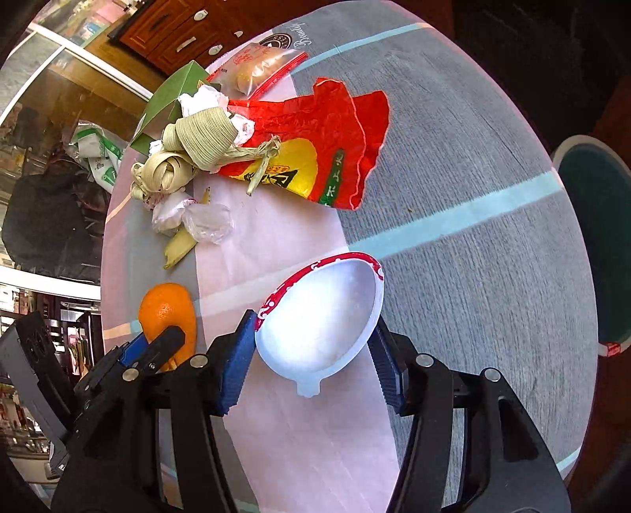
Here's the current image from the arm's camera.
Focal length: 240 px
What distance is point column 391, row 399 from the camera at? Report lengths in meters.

0.072 m.

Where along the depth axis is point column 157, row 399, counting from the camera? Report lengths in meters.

0.061 m.

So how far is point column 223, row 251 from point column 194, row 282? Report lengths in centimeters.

4.2 cm.

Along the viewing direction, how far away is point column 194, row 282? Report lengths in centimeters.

19.0 cm.

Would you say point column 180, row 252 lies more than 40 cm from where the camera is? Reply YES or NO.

NO.

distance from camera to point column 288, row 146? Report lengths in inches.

6.5 in.

